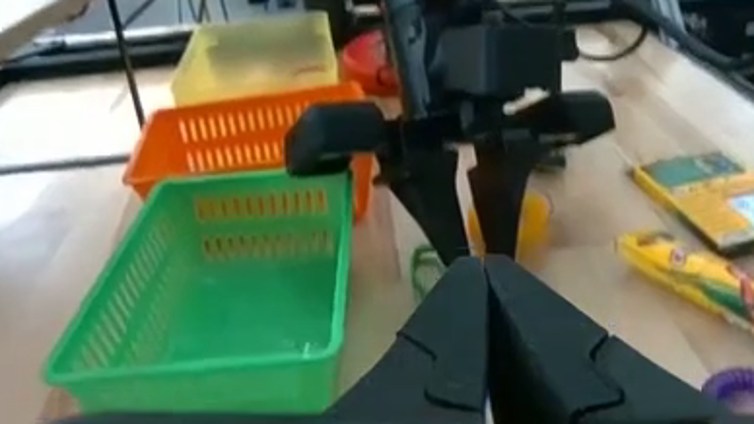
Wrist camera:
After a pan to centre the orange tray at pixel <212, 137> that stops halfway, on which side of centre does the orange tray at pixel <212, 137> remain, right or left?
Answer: left
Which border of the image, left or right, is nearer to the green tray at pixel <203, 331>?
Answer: left
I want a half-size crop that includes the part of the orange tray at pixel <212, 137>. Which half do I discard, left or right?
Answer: right
